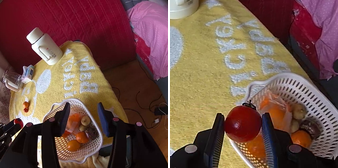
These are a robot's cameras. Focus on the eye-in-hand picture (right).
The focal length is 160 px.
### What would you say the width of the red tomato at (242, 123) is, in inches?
1.1 in

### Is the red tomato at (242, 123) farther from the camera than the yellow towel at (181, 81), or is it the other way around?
The yellow towel

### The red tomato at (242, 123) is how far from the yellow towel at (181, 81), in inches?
9.2 in

